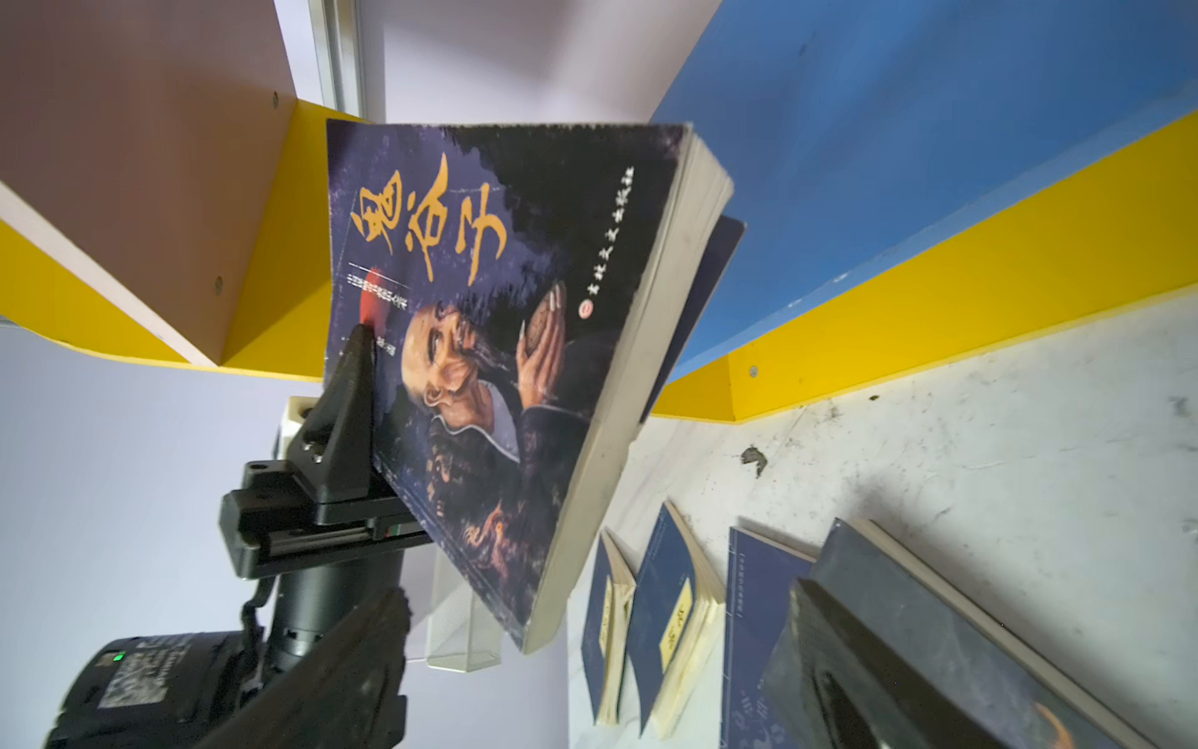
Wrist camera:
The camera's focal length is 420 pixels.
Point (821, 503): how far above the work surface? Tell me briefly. Point (821, 503) is 0 mm above the work surface.
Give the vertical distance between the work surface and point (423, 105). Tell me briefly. Measured up from the work surface, point (423, 105) is at 316 mm.
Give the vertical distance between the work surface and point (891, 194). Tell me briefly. Measured up from the work surface, point (891, 194) is at 143 mm.
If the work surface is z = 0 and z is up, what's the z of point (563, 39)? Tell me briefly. Point (563, 39) is 206 mm above the work surface.
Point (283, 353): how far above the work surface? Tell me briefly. Point (283, 353) is 369 mm above the work surface.
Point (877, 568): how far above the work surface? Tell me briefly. Point (877, 568) is 36 mm above the work surface.
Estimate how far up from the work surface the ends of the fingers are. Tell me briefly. The fingertips are 245 mm off the work surface.
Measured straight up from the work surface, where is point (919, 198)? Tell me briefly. Measured up from the work surface, point (919, 198) is at 143 mm.
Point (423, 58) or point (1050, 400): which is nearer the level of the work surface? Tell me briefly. The one that's lower is point (1050, 400).
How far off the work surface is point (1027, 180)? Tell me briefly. Relative to the work surface, the height of point (1027, 180) is 139 mm.
